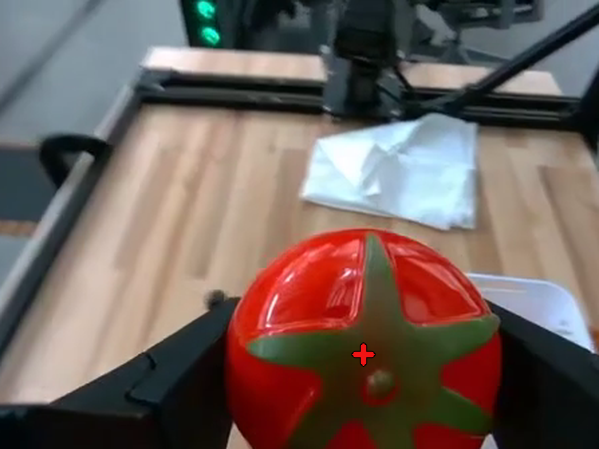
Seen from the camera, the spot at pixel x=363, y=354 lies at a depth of 7 cm.
